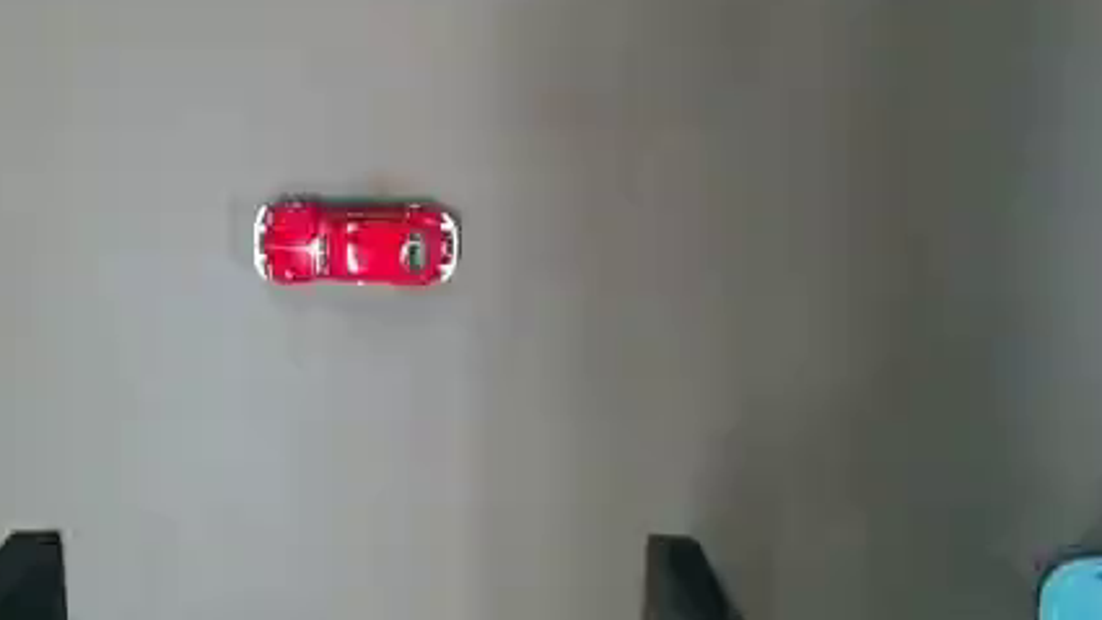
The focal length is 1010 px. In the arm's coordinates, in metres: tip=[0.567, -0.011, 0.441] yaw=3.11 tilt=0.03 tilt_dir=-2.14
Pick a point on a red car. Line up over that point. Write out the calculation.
Red car: pixel (309, 239)
Going straight down, the gripper lands at: (400, 242)
Error right in the image ≈ -0.051 m
Error up in the image ≈ 0.001 m
Image right, in the arm's axes = (cos(yaw), sin(yaw)) = (cos(3.11), sin(3.11)) = (-1.000, 0.032)
Image up, in the arm's axes = (-sin(yaw), cos(yaw)) = (-0.032, -1.000)
Move = error right * image right + error up * image up = -0.051 * (-1.000, 0.032) + 0.001 * (-0.032, -1.000) = (0.051, -0.003) m
Target = tip + move = (0.567, -0.011) + (0.051, -0.003) = (0.618, -0.014) m
Length of the move = sqrt(0.051^2 + (-0.003)^2) = 0.051 m
Lined up to begin with (within 0.02 m)? 0.051 >= 0.02, so no
